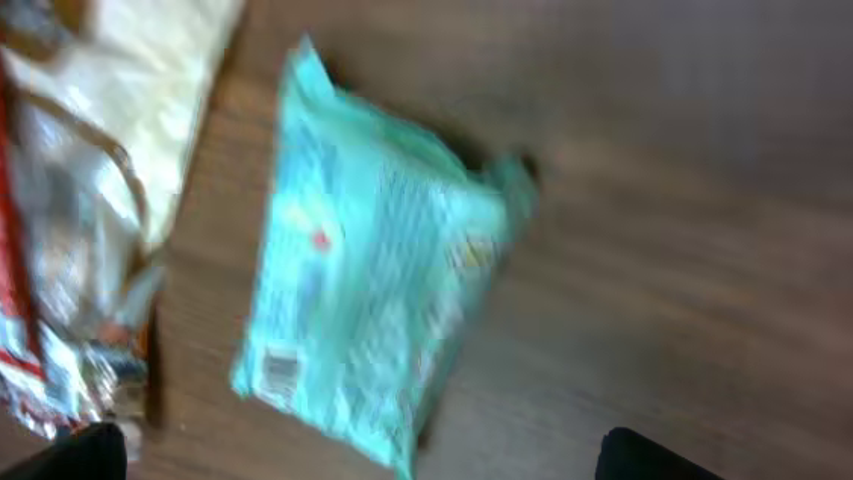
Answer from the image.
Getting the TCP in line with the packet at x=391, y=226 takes 0.3 in right and 1.1 in up.
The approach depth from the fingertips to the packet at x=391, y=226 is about 2.0 in.
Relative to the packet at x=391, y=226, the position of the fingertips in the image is lower.
